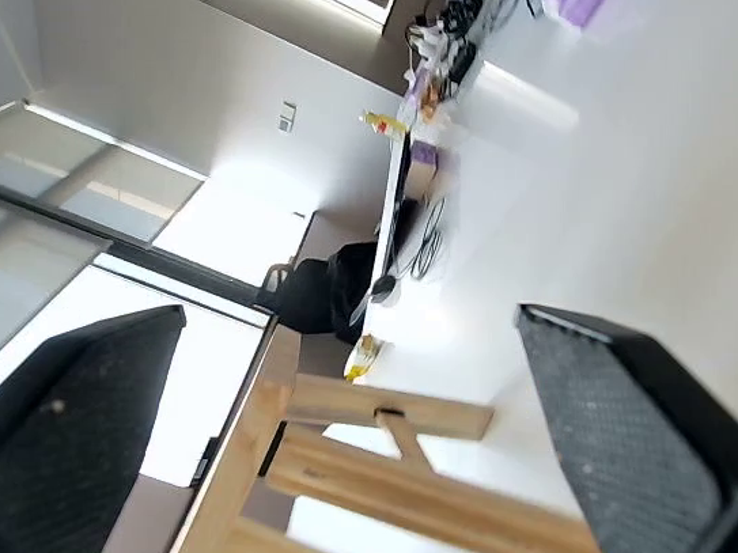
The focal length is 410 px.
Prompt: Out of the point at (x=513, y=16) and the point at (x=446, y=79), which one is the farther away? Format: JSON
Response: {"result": "point at (x=446, y=79)"}

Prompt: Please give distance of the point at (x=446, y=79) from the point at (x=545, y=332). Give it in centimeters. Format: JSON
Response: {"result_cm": 132.7}

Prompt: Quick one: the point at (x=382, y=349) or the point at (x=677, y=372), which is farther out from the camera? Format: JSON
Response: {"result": "point at (x=382, y=349)"}

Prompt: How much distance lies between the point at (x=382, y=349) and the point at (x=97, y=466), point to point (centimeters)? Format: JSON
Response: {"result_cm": 76.4}

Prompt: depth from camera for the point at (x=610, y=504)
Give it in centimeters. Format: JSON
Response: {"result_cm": 6.6}

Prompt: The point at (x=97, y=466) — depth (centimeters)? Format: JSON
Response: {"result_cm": 6.5}

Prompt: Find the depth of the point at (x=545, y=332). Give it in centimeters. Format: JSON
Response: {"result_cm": 8.5}

